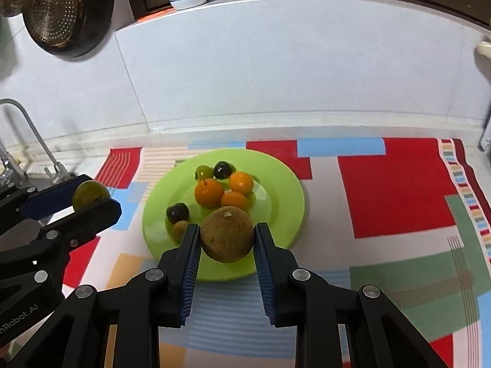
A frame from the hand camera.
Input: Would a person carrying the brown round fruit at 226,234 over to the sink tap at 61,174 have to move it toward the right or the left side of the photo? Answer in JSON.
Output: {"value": "left"}
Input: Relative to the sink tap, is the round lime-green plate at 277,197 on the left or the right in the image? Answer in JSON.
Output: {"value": "right"}
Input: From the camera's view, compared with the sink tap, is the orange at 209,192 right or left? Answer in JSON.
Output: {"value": "right"}
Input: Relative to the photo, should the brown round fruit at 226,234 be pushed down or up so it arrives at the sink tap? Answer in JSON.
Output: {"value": "up"}
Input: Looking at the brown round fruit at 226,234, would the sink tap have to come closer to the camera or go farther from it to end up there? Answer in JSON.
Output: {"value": "closer"}
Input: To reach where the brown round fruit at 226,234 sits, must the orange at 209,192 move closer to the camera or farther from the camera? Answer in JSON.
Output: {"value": "closer"}
